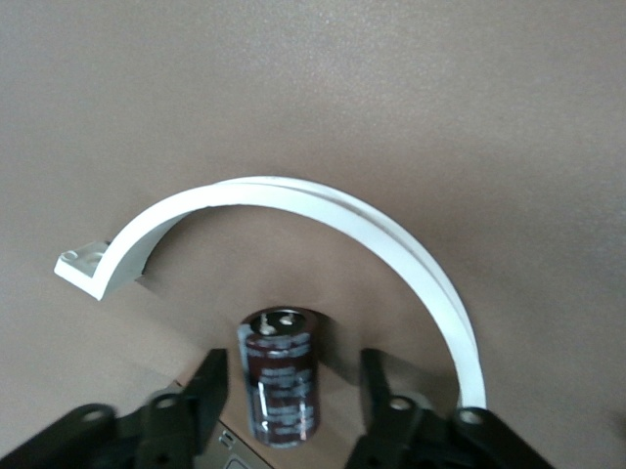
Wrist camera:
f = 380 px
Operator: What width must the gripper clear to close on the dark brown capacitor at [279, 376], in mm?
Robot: 27 millimeters wide.
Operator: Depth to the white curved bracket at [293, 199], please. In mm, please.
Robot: The depth is 119 millimeters.
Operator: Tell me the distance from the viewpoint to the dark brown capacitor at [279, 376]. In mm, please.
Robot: Roughly 133 millimeters from the viewpoint.
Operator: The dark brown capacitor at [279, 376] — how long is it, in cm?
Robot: 5.1 centimeters.
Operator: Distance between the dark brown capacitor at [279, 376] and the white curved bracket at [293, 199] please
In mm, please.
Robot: Around 63 millimeters.
